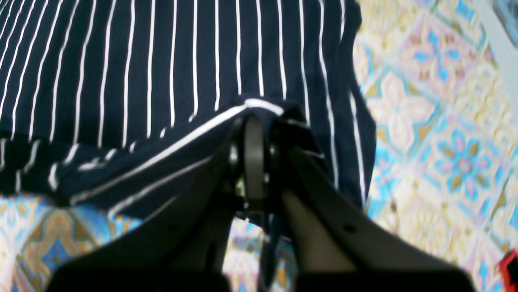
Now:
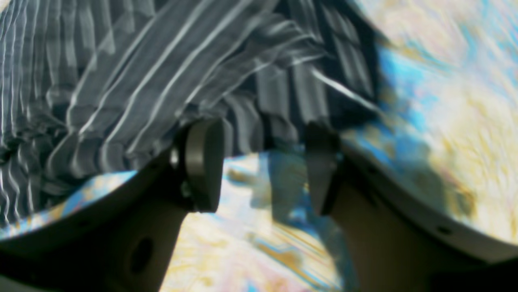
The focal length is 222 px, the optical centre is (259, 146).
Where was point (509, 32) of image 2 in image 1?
[445, 156]
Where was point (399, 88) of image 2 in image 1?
[379, 169]
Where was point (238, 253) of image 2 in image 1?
[238, 258]
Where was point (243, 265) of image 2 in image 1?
[239, 269]
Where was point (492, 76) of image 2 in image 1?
[431, 180]
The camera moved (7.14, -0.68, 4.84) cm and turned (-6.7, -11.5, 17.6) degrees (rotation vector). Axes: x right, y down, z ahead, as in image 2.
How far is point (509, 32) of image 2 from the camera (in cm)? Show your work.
In image 1: (445, 156)
Lens distortion: too large to triangulate
Depth by eye ≈ 15.2 cm
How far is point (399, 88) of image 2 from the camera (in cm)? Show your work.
In image 1: (379, 169)
Lens distortion: small
Without the rotation = (379, 169) rotated by (6.7, 11.5, -17.6) degrees = (442, 94)
Disparity in x = 442 − 399 = 43 px
Pixels from centre = 442 − 259 = 183 px
Depth = (focal length × move right − pixels from centre × move ahead) ÷ disparity = (222 × 7.14 − 183 × 4.84) ÷ 43 = (1585.08 − 885.72) ÷ 43 = 699.36 ÷ 43 = 16.3 cm
